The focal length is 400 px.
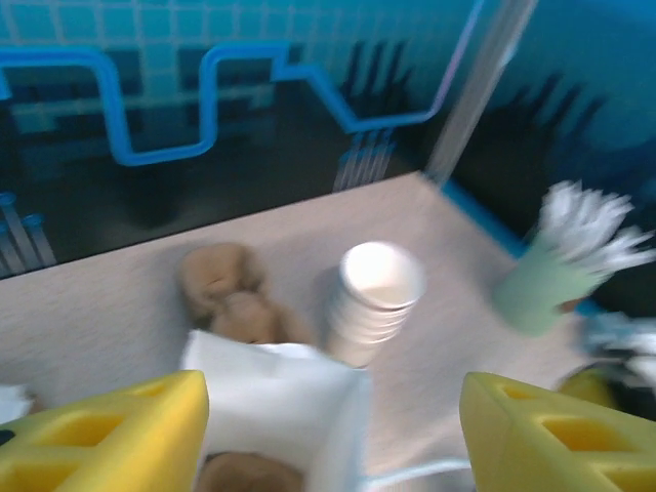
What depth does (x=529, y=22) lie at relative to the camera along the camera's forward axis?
0.696 meters

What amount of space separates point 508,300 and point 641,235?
24.6 centimetres

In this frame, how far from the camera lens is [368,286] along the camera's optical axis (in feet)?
1.525

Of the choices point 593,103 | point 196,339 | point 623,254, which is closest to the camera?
point 196,339

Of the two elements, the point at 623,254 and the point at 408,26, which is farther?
the point at 408,26

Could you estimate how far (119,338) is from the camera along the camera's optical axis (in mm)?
507

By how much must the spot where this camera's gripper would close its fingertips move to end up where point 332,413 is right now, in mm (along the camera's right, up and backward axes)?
(2, -94, -209)

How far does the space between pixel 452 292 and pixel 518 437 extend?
25.42 inches

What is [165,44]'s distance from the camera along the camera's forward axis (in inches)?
17.87

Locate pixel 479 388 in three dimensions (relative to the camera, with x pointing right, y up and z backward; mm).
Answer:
(31, -30, -82)

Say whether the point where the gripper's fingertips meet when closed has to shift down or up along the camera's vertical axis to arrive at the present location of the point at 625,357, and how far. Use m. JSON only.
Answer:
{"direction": "down", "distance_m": 0.042}

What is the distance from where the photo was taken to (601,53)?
2.049 feet

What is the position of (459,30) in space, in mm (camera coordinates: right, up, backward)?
(231, 377, -693)

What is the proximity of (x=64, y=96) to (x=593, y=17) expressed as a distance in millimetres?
755

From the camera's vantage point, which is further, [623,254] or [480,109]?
[480,109]

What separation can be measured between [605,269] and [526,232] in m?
0.293

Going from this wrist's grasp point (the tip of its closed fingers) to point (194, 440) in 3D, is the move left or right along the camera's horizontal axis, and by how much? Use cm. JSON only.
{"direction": "left", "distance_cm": 3.1}

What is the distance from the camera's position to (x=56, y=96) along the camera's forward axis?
0.429 meters

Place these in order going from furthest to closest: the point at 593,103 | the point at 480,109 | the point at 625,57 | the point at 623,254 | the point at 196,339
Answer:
the point at 480,109
the point at 593,103
the point at 625,57
the point at 623,254
the point at 196,339

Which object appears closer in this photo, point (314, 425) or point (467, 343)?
point (314, 425)

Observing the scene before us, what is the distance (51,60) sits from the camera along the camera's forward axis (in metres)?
0.406

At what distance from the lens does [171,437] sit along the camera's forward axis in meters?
0.075

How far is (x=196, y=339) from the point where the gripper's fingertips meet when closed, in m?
0.177

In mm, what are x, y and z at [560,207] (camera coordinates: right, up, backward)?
(332, 54, -566)

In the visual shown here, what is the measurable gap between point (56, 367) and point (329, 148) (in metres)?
0.518

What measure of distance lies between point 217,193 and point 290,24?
0.892ft

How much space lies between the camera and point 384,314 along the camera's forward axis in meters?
0.411
